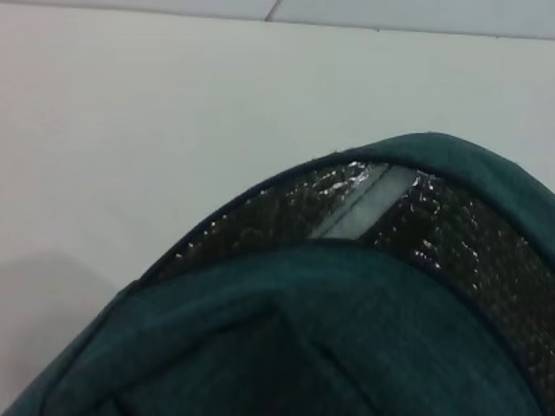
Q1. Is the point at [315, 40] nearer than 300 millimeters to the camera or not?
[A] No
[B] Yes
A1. [A] No

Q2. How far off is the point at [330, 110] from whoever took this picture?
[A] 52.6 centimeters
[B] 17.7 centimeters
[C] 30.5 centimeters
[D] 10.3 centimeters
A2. [A] 52.6 centimeters

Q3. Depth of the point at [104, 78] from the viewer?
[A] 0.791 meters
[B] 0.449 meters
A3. [B] 0.449 meters

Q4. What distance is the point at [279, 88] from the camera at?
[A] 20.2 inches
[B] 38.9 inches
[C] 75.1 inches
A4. [A] 20.2 inches

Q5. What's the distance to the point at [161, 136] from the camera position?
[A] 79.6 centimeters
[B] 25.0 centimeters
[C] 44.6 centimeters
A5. [C] 44.6 centimeters

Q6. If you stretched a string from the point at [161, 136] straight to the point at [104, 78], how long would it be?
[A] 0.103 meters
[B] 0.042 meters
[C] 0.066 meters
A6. [B] 0.042 meters

